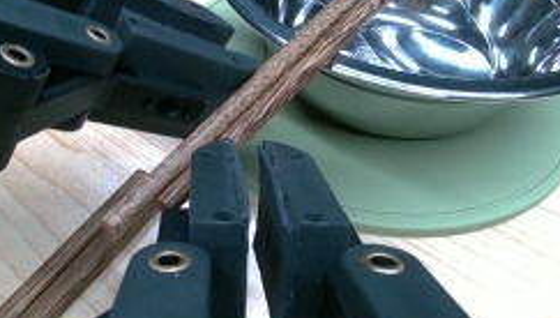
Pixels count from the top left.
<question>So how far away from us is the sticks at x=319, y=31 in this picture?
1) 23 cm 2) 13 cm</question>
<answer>2) 13 cm</answer>
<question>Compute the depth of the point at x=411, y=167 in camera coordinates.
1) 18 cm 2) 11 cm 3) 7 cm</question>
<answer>1) 18 cm</answer>
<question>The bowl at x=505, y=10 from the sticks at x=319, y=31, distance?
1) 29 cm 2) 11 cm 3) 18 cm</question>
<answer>2) 11 cm</answer>
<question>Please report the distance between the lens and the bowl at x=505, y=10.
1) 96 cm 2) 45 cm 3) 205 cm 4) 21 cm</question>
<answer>4) 21 cm</answer>
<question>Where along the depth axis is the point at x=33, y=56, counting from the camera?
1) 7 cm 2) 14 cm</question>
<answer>1) 7 cm</answer>
